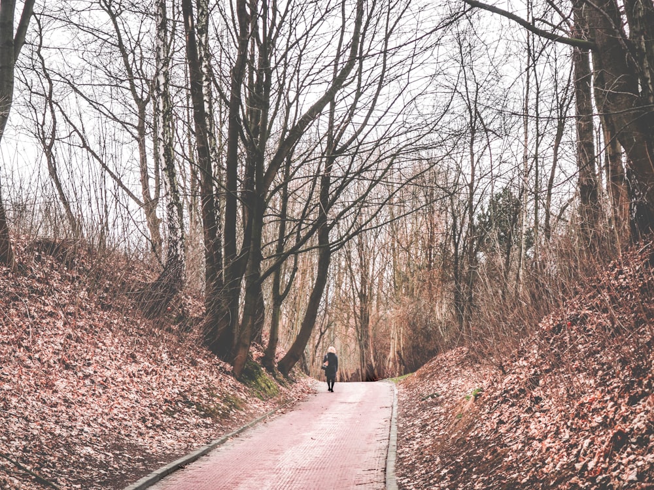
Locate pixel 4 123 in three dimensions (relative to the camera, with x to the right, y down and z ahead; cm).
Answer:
(-671, -252, 1184)

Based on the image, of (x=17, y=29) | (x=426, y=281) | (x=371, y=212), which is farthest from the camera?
(x=371, y=212)

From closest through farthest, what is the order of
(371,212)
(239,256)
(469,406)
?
(469,406), (239,256), (371,212)

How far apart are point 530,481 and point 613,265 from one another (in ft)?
13.8

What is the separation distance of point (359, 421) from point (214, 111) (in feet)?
36.7

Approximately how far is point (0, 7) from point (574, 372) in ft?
43.2

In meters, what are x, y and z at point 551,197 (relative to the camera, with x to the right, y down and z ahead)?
(5.43, -1.15, 13.75)

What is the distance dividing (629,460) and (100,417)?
25.7 ft

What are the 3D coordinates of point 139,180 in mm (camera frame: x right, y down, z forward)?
(-6004, -2064, 18234)

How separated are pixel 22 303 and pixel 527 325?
383 inches

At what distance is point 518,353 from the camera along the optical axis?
10.5 metres

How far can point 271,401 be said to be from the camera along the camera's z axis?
56.3 ft

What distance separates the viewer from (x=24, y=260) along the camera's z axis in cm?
1264

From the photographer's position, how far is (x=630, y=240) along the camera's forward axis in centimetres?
872

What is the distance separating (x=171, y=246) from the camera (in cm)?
1538

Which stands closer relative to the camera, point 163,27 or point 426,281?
point 163,27

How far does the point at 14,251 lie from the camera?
1212 centimetres

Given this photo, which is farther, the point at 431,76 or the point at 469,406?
the point at 431,76

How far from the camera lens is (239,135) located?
715 inches

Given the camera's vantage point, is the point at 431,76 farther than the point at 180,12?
No

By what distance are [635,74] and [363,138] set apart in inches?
292

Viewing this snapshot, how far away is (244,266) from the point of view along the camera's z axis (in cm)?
1647

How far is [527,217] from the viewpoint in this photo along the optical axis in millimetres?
19172
